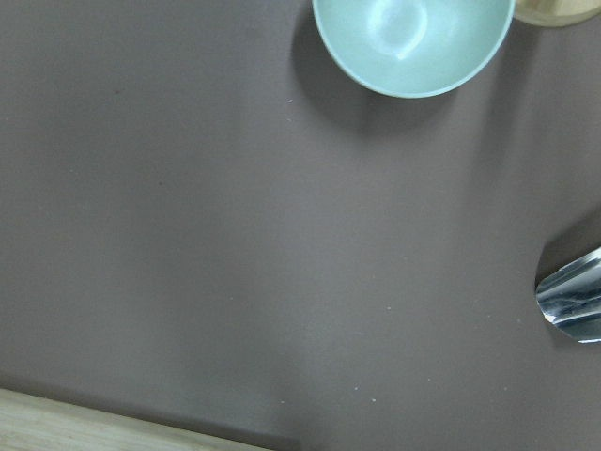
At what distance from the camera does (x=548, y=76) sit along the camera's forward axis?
350 millimetres

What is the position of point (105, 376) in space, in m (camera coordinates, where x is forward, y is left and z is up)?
(0.364, 0.164, -0.128)

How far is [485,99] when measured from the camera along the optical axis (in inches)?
13.77

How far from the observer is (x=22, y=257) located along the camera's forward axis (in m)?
0.346

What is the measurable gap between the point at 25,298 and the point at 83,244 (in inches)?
2.56

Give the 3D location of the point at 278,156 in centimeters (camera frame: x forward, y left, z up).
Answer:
(34.6, 1.9, 5.4)

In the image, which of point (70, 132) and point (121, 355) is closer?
point (70, 132)

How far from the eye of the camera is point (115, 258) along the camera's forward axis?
0.350 m

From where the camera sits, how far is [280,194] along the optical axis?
351mm

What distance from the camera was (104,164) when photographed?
34.0 centimetres

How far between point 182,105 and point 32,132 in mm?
117

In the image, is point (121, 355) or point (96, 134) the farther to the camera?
point (121, 355)

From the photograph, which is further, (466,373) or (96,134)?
(466,373)

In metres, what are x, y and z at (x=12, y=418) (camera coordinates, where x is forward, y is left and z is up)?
(0.349, 0.234, -0.157)

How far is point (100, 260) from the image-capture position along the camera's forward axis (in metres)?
0.350

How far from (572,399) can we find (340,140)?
315mm

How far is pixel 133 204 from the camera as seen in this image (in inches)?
13.59

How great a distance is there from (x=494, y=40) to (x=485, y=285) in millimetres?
195

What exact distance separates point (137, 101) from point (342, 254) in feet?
0.660

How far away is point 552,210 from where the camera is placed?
36.5cm

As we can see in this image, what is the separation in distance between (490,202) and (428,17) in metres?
0.155
